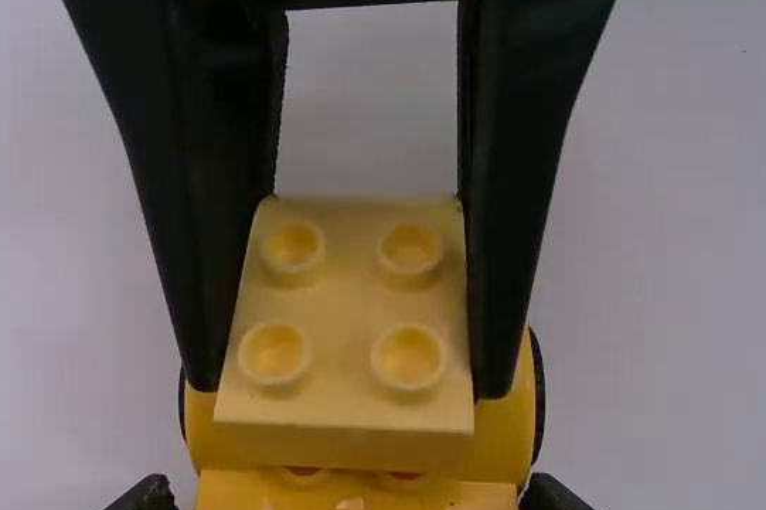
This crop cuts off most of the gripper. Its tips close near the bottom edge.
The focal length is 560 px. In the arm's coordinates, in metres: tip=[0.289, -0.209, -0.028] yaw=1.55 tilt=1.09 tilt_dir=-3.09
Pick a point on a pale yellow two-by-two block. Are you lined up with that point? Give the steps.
Pale yellow two-by-two block: at (343, 295)
Spot straight below the gripper: (342, 507)
Gap right in the image ≈ 0.006 m
Gap up in the image ≈ 0.020 m
Image right, in the arm's axes = (cos(yaw), sin(yaw)) = (cos(1.55), sin(1.55)) = (0.021, 1.000)
Image up, in the arm's axes = (-sin(yaw), cos(yaw)) = (-1.000, 0.021)
Move = gap right × image right + gap up × image up = 0.006 × (0.021, 1.000) + 0.020 × (-1.000, 0.021) = (-0.020, 0.006) m
New position = tip + move = (0.289, -0.209) + (-0.020, 0.006) = (0.269, -0.203) m
Distance to move = √((-0.020)² + 0.006²) = 0.021 m
Lined up (within 0.02 m)? 0.021 ≥ 0.02, so no
